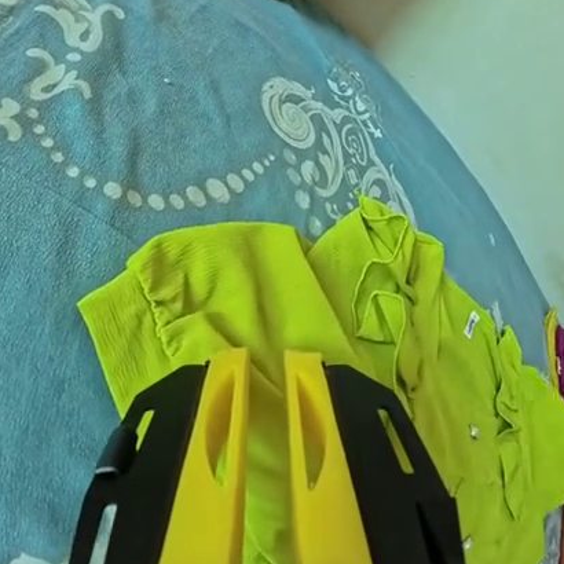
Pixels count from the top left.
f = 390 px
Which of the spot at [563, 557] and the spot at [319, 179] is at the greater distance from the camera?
the spot at [563, 557]
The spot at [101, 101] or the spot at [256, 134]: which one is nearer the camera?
the spot at [101, 101]
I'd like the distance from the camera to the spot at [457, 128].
71.6 cm
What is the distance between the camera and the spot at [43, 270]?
18.2 cm
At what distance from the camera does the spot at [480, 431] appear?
44.7 cm
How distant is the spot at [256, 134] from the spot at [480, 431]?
44.3 cm
